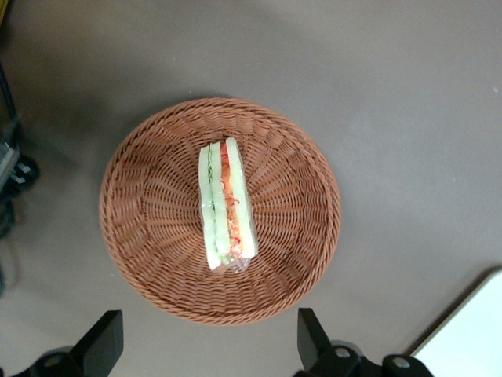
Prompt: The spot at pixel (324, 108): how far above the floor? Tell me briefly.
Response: Relative to the floor, the height of the spot at pixel (324, 108) is 0.0 centimeters.

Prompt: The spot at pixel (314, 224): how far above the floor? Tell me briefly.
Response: The spot at pixel (314, 224) is 2.9 centimeters above the floor.

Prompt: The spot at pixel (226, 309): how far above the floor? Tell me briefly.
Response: Measured up from the floor, the spot at pixel (226, 309) is at 4.0 centimeters.

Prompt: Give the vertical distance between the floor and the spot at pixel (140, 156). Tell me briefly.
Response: The spot at pixel (140, 156) is 3.6 centimeters above the floor.

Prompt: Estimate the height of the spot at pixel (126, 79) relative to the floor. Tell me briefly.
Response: Measured up from the floor, the spot at pixel (126, 79) is at 0.0 centimeters.

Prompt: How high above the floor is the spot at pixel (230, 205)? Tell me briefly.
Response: Relative to the floor, the height of the spot at pixel (230, 205) is 9.0 centimeters.

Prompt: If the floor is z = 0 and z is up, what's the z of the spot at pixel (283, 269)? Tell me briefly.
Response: The spot at pixel (283, 269) is 1.8 centimeters above the floor.

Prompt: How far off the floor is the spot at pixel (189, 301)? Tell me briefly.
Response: Relative to the floor, the height of the spot at pixel (189, 301) is 3.8 centimeters.

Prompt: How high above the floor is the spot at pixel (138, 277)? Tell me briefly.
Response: Relative to the floor, the height of the spot at pixel (138, 277) is 4.8 centimeters.

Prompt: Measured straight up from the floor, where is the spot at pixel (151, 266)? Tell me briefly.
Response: Measured up from the floor, the spot at pixel (151, 266) is at 2.6 centimeters.

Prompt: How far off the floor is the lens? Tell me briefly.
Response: The camera is 39.9 centimeters above the floor.

